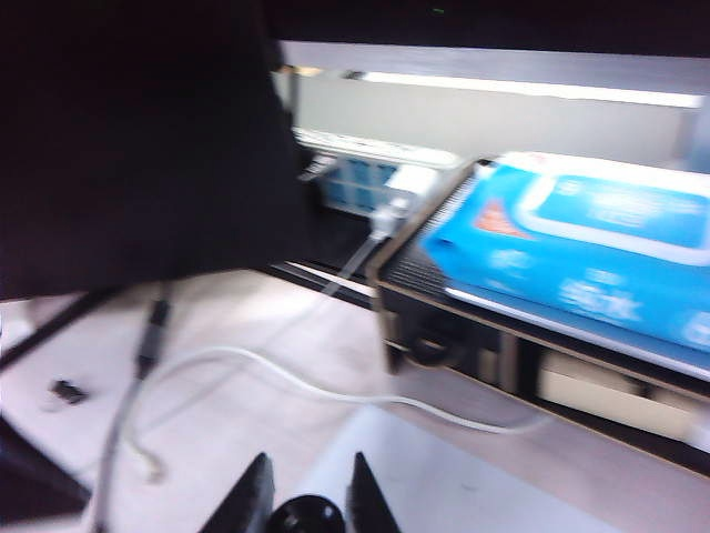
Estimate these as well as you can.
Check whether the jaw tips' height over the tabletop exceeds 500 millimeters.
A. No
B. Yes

A.

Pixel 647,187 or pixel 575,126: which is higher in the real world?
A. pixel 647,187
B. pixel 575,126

A.

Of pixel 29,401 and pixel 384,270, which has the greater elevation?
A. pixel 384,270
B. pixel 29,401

A.

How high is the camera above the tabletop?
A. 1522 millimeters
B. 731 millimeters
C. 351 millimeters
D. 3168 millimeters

C.

